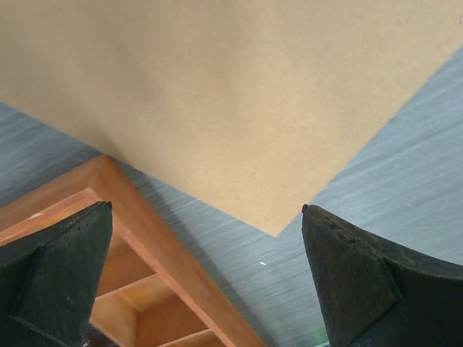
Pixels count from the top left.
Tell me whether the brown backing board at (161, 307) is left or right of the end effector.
left
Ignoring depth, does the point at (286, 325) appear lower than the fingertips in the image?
yes
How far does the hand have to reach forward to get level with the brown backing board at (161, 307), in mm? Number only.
21
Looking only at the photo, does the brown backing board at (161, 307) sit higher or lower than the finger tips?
lower
